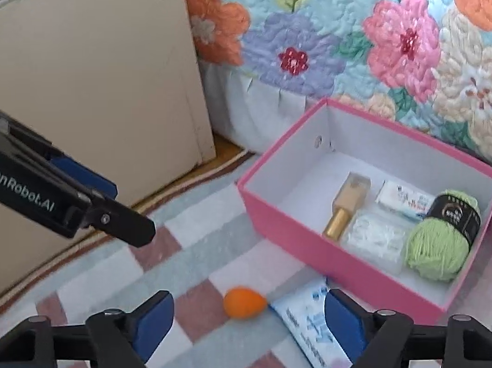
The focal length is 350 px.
(1) A vertical partition drawn in the image halfway between the green yarn ball and the blue-white tissue pack splits the picture in two. Which part holds the blue-white tissue pack: right or left?
Solution: left
(2) Drag the gold bottle at pixel (x=345, y=206) horizontally toward the nearest side edge of the frame. Which of its sides is at the back, right or left?
Solution: left
(3) From the camera's angle, does the gold bottle at pixel (x=345, y=206) head right if it's pushed at the green yarn ball?
Solution: yes
(4) Hit the beige board at pixel (x=90, y=84) sideways toward the nearest side edge of the frame. Which way is that, right or left?
Solution: left
